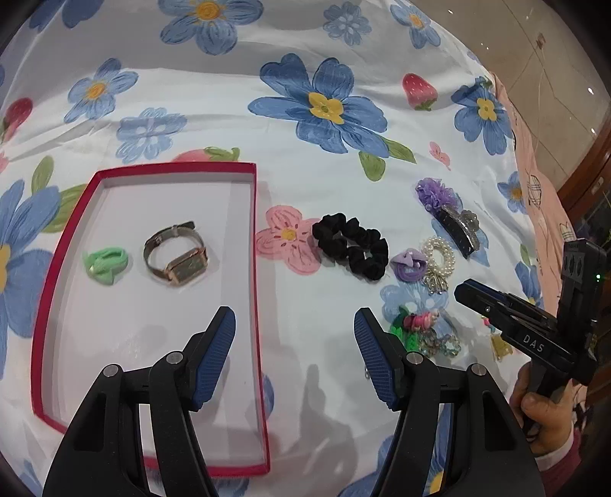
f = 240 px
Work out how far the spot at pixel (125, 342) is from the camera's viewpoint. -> The spot at pixel (125, 342) sits about 14.8 centimetres away.
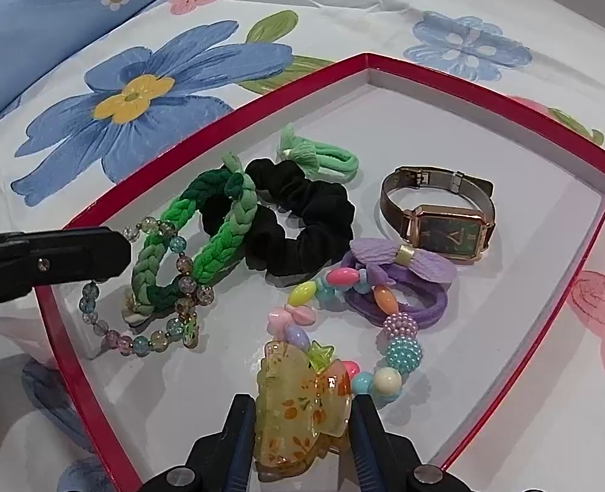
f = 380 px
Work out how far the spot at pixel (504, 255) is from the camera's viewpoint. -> The spot at pixel (504, 255) sits about 16.2 centimetres away.
